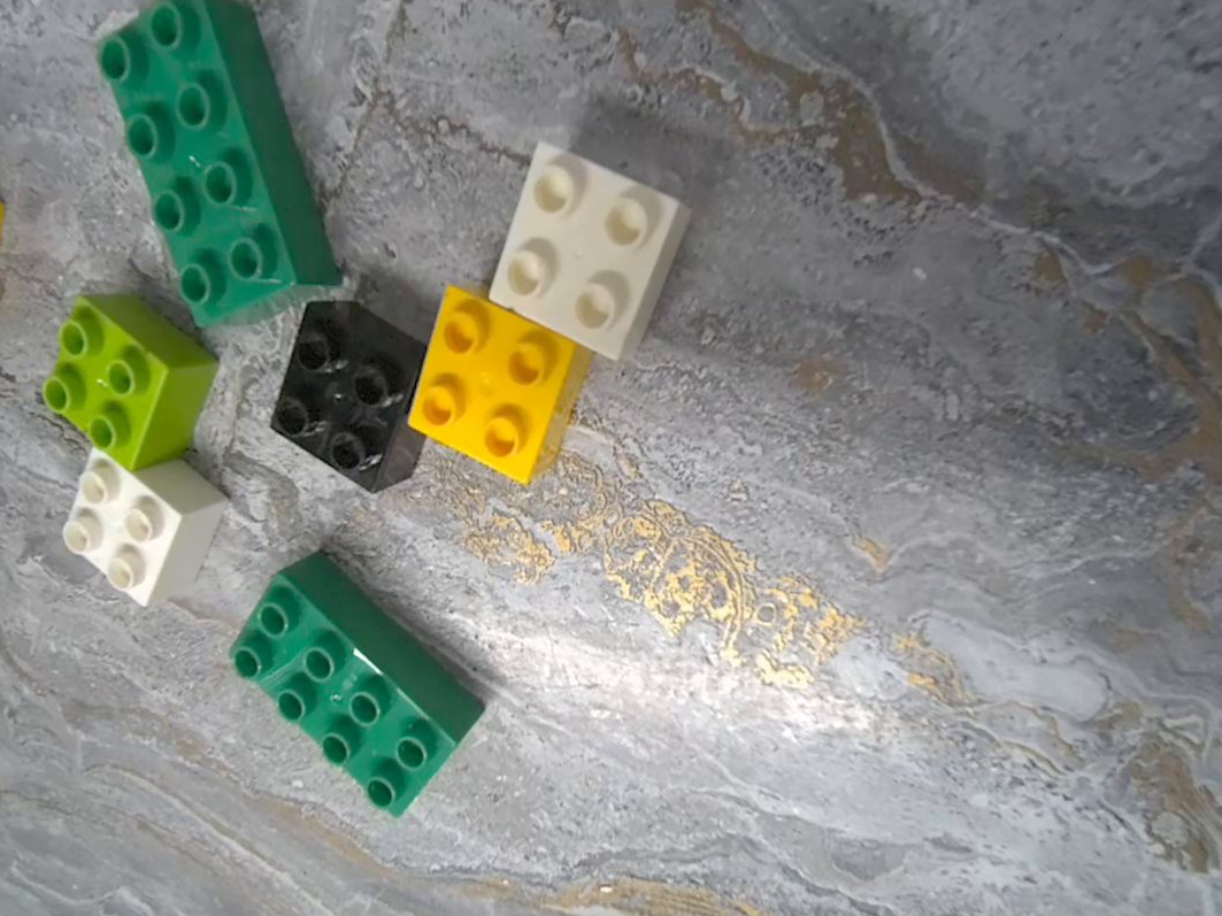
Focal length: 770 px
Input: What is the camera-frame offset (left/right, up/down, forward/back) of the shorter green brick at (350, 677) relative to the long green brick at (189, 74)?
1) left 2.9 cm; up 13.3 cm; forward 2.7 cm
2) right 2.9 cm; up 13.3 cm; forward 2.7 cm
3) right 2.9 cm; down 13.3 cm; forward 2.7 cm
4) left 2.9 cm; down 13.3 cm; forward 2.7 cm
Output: 3) right 2.9 cm; down 13.3 cm; forward 2.7 cm
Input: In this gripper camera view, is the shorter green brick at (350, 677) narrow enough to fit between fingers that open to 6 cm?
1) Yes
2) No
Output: 1) Yes
